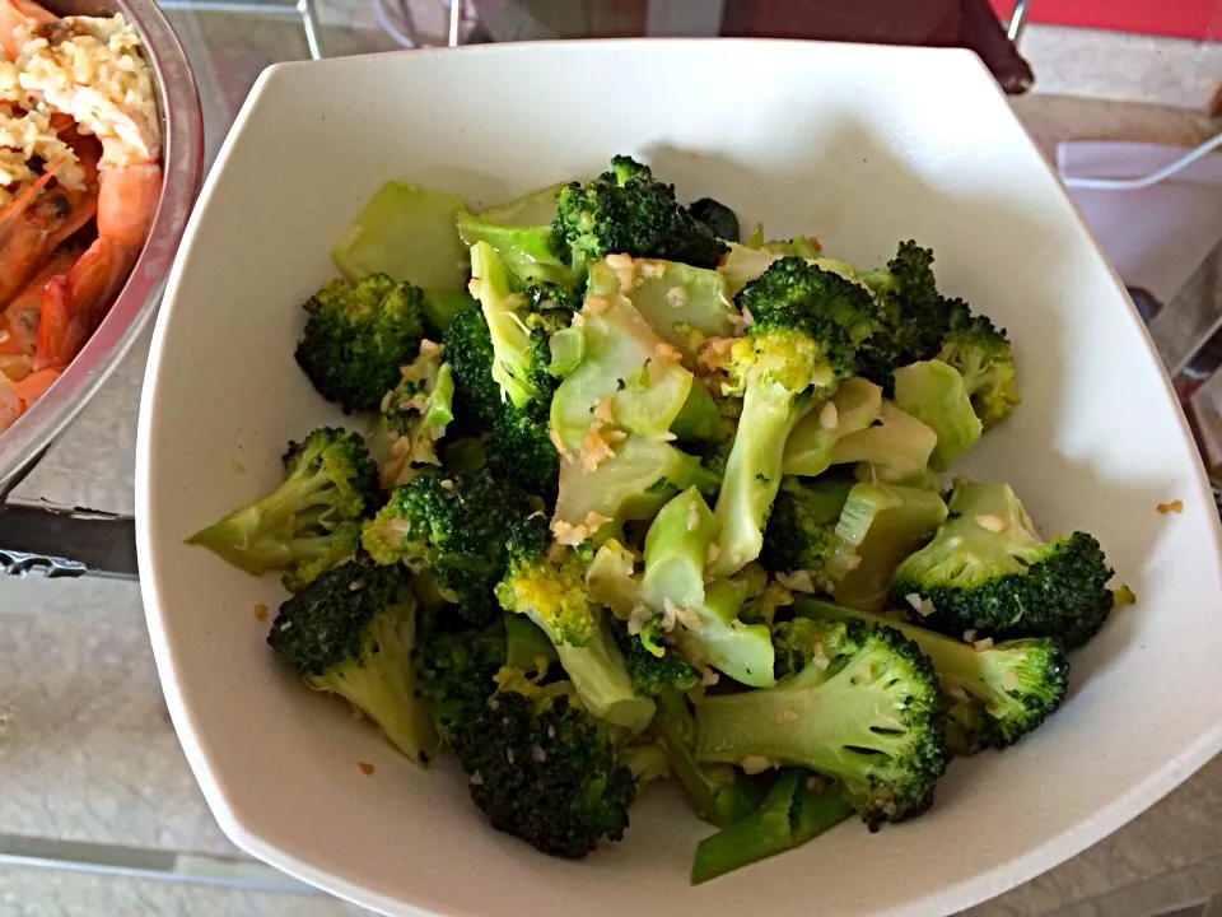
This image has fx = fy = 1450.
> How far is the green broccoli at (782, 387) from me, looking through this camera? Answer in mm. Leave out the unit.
313
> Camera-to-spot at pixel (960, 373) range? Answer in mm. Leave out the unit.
350
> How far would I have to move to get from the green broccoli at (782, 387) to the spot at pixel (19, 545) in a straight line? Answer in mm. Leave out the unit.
198
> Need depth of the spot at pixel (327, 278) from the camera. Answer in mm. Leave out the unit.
370
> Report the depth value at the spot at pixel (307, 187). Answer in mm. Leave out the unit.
365
